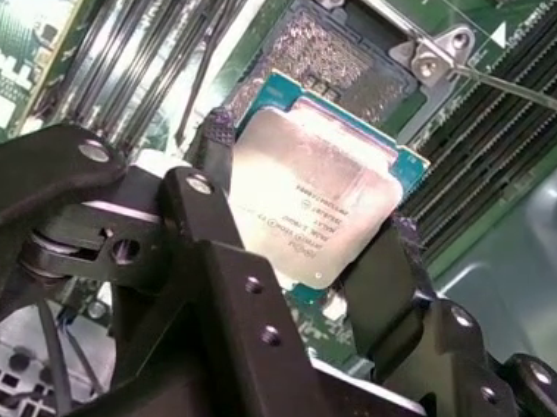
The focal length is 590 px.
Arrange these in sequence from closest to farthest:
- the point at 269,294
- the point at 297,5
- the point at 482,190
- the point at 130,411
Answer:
1. the point at 130,411
2. the point at 269,294
3. the point at 297,5
4. the point at 482,190

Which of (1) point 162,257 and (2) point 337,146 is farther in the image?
(2) point 337,146

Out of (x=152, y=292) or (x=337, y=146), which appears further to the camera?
(x=337, y=146)

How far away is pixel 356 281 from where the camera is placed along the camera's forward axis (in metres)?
0.151

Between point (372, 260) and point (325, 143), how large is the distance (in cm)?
3.3

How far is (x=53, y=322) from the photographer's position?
24.0 cm

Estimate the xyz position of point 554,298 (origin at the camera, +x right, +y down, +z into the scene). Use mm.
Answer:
(91, 30, 194)

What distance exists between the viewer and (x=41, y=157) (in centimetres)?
9.5

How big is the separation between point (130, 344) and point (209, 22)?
12.9 cm

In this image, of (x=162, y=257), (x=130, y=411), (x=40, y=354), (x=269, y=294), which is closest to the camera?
(x=130, y=411)

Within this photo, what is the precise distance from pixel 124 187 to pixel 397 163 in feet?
0.241

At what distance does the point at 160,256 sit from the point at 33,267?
2.2 cm

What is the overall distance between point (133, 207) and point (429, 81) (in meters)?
0.132

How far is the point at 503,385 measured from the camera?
0.327 ft

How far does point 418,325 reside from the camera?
120 mm

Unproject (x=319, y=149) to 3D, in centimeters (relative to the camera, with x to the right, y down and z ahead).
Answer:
(1.0, -1.4, 13.8)

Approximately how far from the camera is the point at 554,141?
21.3 cm

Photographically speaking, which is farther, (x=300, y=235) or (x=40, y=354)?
(x=40, y=354)

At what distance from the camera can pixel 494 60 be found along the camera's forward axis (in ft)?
0.666

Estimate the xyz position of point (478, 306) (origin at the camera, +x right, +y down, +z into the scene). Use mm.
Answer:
(76, 37, 223)

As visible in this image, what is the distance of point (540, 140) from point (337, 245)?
105 mm

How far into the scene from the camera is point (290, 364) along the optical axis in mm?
74

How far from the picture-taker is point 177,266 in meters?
0.094
